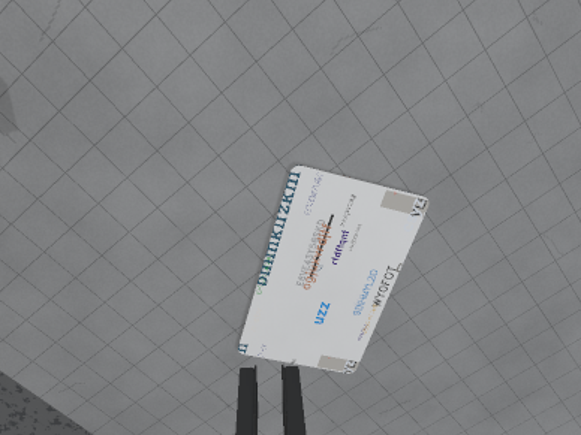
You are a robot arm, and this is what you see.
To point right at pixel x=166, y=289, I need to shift 4 cm to the left and 0 cm up.
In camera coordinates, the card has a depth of 18 cm.
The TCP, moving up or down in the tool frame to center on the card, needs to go 1 cm up.
